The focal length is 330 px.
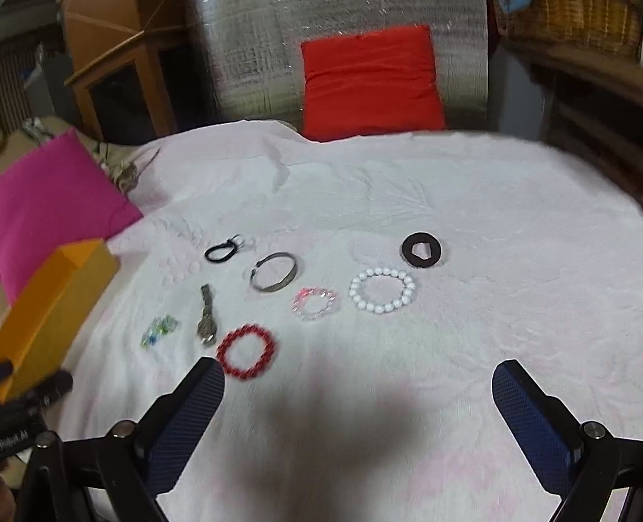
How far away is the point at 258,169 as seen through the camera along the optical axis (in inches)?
25.23

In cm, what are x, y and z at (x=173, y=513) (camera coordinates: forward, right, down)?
(19.3, -13.5, 21.5)

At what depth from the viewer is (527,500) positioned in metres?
0.152

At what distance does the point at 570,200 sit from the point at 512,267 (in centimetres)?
22.4

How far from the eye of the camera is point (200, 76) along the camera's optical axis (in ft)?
3.345

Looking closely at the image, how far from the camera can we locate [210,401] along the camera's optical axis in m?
0.095

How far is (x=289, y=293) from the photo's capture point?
0.359 meters

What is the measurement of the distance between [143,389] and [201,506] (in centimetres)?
14.6

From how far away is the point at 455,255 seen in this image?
1.158 ft

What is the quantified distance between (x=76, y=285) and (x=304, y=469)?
0.420 m

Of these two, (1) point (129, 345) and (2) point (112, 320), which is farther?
(2) point (112, 320)

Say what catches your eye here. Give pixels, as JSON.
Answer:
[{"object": "black hair tie", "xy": [223, 249]}, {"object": "red bead bracelet", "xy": [246, 351]}, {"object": "open orange box", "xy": [50, 306]}, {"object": "black ring", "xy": [420, 249]}, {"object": "silver bangle", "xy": [274, 272]}, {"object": "pink bracelet", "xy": [315, 302]}]

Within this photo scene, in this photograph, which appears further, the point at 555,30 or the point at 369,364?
the point at 555,30

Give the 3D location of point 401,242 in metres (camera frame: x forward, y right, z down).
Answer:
(0.385, 0.097, -0.023)

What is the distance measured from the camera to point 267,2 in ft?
2.651

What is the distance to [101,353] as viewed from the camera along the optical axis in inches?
13.40

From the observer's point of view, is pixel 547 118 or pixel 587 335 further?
pixel 547 118

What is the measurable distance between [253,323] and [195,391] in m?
0.253
